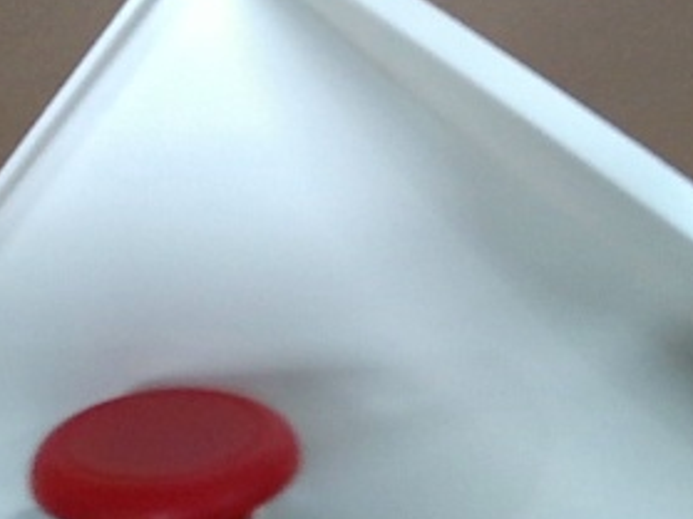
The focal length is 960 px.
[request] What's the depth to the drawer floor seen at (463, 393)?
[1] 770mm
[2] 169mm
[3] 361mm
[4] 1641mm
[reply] 2
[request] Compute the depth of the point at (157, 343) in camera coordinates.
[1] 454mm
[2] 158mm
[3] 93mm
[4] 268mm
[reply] 2
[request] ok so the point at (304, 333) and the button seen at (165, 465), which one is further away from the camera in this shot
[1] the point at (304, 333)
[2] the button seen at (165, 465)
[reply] 1
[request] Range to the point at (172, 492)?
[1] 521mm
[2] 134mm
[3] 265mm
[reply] 2
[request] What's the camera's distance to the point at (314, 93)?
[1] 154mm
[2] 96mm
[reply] 1
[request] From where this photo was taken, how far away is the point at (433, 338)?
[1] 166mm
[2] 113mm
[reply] 1
